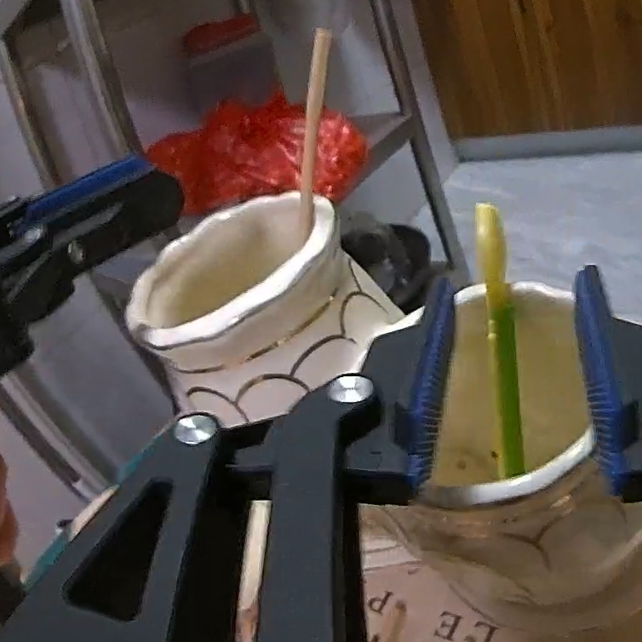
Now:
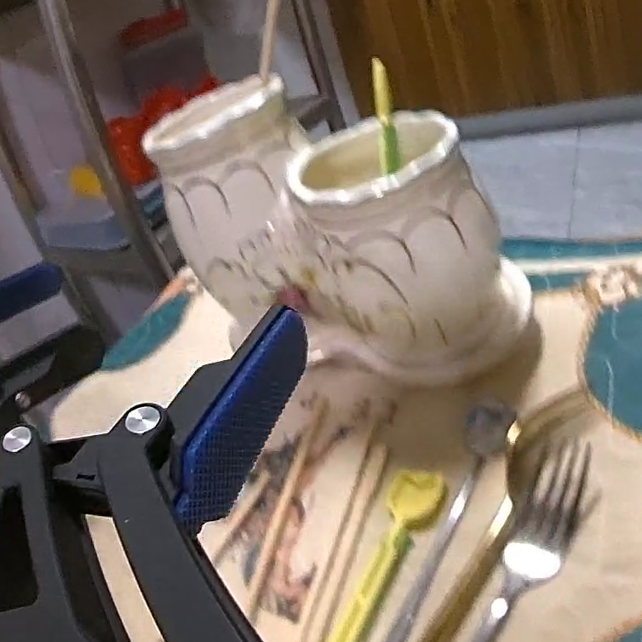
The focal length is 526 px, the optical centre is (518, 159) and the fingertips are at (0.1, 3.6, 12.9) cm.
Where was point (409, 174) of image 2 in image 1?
[551, 474]
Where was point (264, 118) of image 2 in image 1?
[303, 297]
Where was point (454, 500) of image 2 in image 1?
out of view
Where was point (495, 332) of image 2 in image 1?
[636, 586]
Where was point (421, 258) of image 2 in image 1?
[558, 555]
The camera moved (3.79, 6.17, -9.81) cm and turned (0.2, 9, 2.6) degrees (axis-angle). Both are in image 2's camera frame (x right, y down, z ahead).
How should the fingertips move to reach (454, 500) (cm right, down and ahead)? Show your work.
Match in image 1: out of view, so can't triangulate
Estimated depth ≈ 18.4 cm
Right of the camera ≈ -2.7 cm
Down from the camera ≈ 14.1 cm
Offset = (right, down, depth) − fingertips = (-2.7, 14.1, 18.4) − (0.1, 3.6, 12.9) = (-2.8, 10.5, 5.5) cm
If I closed now, would that point be between the fingertips? no
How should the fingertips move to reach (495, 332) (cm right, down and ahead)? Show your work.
Match in image 1: (636, 586)
Lens distortion: too large to triangulate
Estimated depth ≈ 24.2 cm
Right of the camera ≈ -1.1 cm
Down from the camera ≈ 8.3 cm
Offset = (right, down, depth) − fingertips = (-1.1, 8.3, 24.2) − (0.1, 3.6, 12.9) = (-1.2, 4.7, 11.3) cm
If I closed now, would that point be between the fingertips? no
